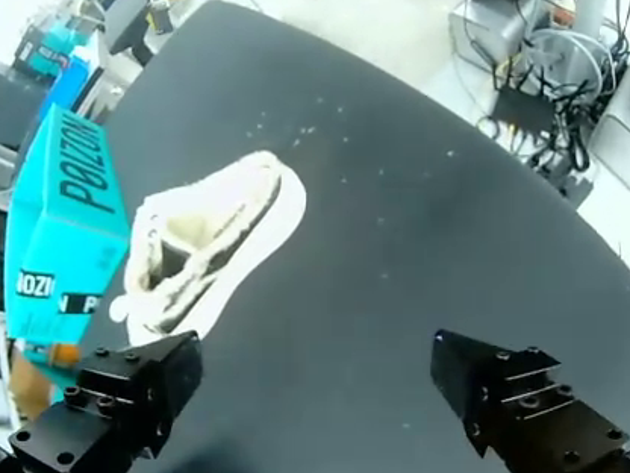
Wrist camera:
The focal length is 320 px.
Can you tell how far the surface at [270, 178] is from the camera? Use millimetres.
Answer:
approx. 278 mm
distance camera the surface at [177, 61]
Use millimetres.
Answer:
approx. 523 mm
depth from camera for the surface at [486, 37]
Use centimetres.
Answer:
approx. 72.2 cm
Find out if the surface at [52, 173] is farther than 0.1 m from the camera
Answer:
yes
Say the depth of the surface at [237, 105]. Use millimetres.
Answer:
approx. 392 mm
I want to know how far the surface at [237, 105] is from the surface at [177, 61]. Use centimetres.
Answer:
approx. 27.2 cm
